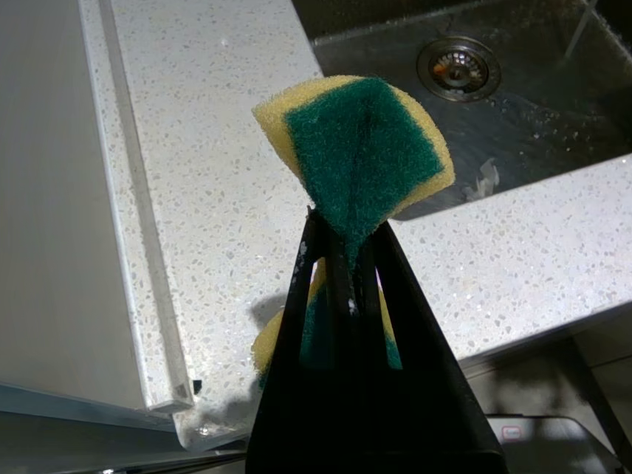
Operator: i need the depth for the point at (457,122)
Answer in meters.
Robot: 0.620 meters.
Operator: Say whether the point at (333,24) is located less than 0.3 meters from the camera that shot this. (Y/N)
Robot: N.
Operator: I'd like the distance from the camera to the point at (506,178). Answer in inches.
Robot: 22.9 inches.
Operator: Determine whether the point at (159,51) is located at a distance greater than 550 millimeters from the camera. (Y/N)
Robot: N.
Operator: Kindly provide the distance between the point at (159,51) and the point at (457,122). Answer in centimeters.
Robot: 39.4 centimeters.
